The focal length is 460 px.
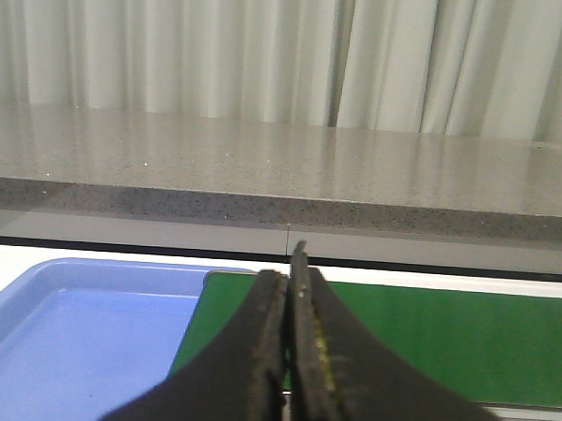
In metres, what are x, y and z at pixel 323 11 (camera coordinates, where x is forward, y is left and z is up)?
(1.060, -0.099, 0.466)

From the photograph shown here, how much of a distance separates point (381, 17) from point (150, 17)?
550mm

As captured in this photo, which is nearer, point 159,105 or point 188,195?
point 188,195

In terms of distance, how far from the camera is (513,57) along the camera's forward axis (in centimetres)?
109.3

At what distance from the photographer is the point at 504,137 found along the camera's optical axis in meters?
1.172

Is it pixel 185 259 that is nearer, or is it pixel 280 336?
pixel 280 336

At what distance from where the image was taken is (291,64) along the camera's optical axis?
1.117 m

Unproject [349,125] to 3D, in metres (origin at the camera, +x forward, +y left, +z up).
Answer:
(1.174, -0.176, 0.219)

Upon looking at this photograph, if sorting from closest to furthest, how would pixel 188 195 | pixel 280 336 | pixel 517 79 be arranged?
1. pixel 280 336
2. pixel 188 195
3. pixel 517 79

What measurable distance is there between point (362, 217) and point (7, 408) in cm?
42.5

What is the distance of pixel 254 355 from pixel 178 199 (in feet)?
1.787

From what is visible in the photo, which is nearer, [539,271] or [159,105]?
[539,271]

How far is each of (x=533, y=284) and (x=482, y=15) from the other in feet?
2.342

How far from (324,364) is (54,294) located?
0.512 meters

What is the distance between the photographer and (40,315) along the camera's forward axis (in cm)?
47.5

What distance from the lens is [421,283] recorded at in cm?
61.0

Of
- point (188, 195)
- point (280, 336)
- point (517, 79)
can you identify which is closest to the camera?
point (280, 336)

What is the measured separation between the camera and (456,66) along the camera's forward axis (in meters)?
1.098

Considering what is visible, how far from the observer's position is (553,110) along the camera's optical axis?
1.156m

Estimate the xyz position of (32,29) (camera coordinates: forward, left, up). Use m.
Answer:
(1.103, 0.597, 0.435)

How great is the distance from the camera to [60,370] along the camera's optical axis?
15.93 inches

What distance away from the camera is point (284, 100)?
1155 millimetres

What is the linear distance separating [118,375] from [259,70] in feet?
2.871
